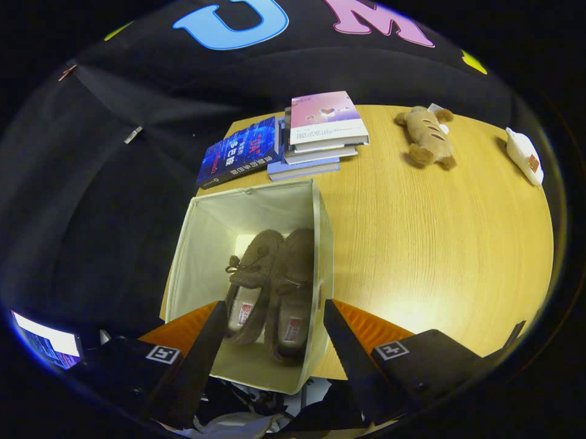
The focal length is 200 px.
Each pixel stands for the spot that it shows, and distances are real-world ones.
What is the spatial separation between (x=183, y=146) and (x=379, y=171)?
2.960 ft

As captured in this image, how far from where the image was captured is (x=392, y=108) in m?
0.504

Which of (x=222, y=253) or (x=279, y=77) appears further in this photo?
(x=279, y=77)

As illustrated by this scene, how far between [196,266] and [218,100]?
770 millimetres

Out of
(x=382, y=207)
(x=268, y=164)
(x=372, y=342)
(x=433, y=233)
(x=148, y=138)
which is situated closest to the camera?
(x=372, y=342)

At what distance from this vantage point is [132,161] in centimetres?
67.3

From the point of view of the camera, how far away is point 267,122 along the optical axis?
1.604ft

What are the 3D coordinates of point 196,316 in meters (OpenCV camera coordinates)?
(-0.064, 0.076, 0.109)

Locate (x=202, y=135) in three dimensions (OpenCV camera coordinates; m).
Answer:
(-0.431, -0.481, 0.827)

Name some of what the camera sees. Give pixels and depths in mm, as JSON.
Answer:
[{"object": "open cream fabric storage box", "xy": [198, 244], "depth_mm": 282}, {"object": "brown plush toy", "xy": [428, 137], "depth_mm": 331}, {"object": "blue book", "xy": [241, 152], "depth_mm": 475}, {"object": "wooden table", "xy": [430, 244], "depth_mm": 302}]

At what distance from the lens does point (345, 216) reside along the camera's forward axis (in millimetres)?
383

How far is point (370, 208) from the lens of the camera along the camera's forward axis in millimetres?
375

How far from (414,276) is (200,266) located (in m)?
0.356

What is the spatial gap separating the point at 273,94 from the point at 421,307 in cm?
83.3

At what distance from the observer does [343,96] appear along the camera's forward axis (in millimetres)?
434

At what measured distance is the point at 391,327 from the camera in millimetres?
93

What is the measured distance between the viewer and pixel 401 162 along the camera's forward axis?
398 millimetres

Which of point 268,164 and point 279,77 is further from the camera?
point 279,77
